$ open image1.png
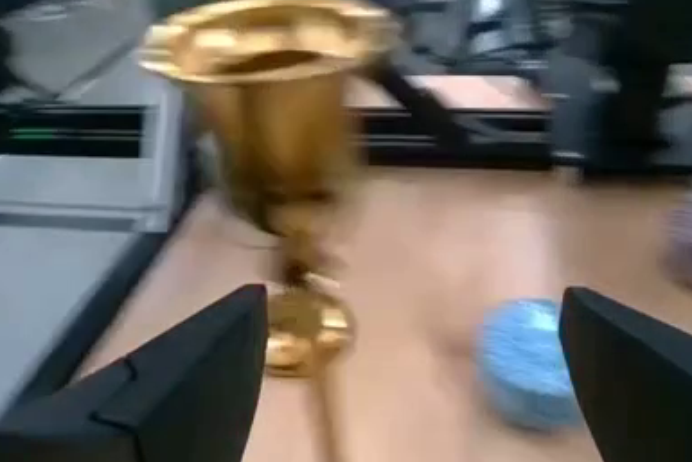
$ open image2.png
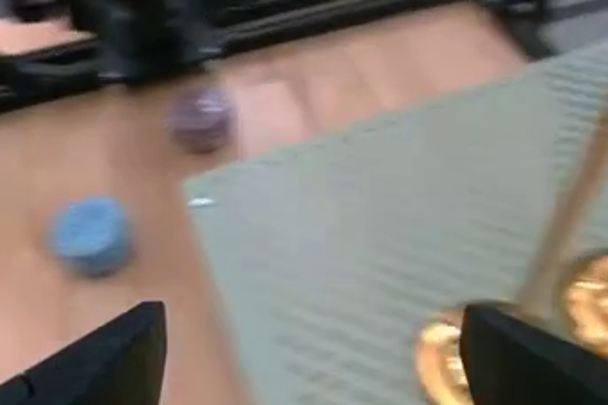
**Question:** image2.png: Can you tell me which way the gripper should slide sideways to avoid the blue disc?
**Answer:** right

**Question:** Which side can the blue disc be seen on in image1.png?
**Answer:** right

